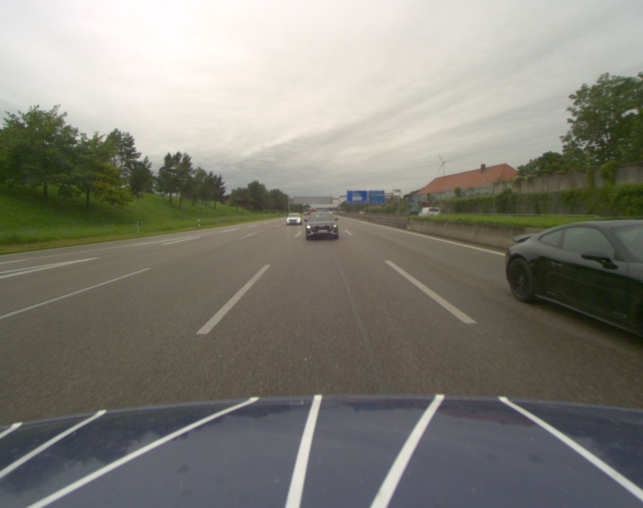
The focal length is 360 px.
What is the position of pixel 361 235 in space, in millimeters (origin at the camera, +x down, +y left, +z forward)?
(-1238, -2457, 22412)

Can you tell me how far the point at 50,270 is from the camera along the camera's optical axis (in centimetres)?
1194

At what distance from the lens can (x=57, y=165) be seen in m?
34.5

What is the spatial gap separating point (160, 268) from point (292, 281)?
505 centimetres

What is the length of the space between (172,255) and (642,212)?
4013 cm

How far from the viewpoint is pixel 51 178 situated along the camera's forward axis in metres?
33.5

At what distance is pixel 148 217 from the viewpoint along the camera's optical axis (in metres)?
50.0

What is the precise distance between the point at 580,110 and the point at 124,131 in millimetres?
56212

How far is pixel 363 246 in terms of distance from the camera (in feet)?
52.5

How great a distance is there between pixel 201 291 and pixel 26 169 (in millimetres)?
37803

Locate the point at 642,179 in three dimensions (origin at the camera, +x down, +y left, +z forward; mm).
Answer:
(-7006, -29853, 33280)

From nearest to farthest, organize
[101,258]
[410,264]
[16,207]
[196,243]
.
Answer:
[410,264] → [101,258] → [196,243] → [16,207]

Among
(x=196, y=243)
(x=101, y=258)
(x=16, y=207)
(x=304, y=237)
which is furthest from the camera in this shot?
(x=16, y=207)

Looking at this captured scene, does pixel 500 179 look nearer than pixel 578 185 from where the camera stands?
No

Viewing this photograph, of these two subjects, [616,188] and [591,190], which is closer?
[616,188]

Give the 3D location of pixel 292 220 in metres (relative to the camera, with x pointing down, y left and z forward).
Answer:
(-4.19, 3.55, 43.46)

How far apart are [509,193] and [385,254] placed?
47.3 metres

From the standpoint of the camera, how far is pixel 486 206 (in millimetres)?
59887

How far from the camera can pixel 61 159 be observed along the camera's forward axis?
34.7 m

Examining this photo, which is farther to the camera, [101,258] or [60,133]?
[60,133]

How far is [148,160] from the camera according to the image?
49.0 m

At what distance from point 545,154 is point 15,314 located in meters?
71.4

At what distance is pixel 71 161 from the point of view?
1446 inches
